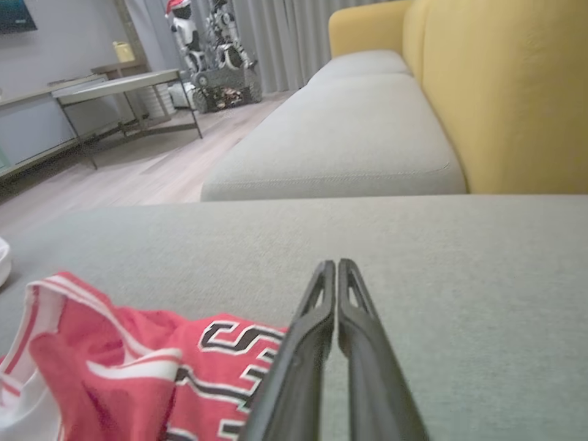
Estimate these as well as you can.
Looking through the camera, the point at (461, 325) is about 20.1 centimetres away.
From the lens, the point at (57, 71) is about 266.0 centimetres away.
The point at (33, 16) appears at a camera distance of 248.7 centimetres.
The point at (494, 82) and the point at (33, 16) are 330.6 centimetres apart.
